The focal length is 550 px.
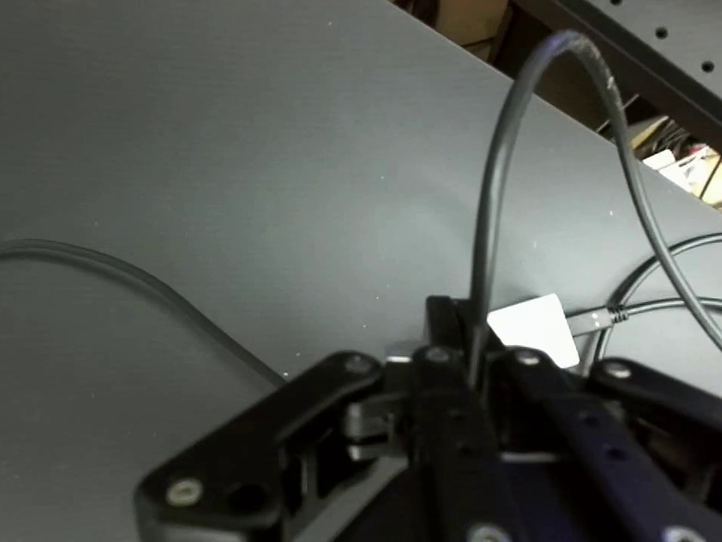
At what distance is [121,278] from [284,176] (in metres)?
0.115

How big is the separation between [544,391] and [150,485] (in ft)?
0.242

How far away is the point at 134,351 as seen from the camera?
32.3 cm

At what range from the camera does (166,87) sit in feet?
1.102

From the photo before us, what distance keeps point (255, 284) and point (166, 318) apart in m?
0.056

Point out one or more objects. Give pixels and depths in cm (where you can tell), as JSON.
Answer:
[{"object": "black charger cable", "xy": [490, 196]}, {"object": "white charger plug block", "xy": [535, 328], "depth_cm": 29.3}]

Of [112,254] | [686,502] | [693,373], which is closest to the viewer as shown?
[686,502]

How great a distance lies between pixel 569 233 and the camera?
1.033 feet

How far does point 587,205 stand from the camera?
0.315m

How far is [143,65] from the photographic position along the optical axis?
33.8cm

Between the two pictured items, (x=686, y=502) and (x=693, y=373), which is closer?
(x=686, y=502)

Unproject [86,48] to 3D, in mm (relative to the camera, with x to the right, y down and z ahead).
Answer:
(-171, -138, 341)

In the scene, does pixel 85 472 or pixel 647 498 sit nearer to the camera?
pixel 647 498

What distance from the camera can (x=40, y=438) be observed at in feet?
1.054

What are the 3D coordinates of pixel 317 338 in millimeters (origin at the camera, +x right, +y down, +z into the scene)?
(-25, 39, 318)

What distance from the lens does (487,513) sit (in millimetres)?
73

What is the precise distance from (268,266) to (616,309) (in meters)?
0.197

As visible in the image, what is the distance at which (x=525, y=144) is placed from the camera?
32.1 cm
